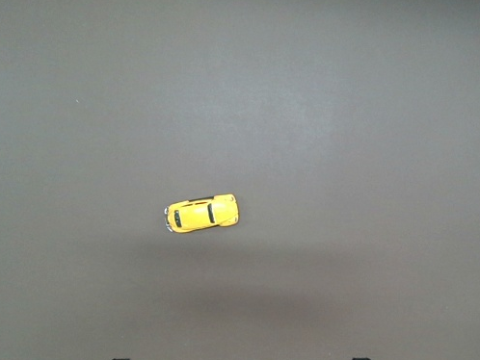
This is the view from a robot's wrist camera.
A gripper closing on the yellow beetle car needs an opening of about 42 millimeters.
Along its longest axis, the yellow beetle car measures 107 millimeters.
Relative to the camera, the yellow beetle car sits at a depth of 538 millimeters.
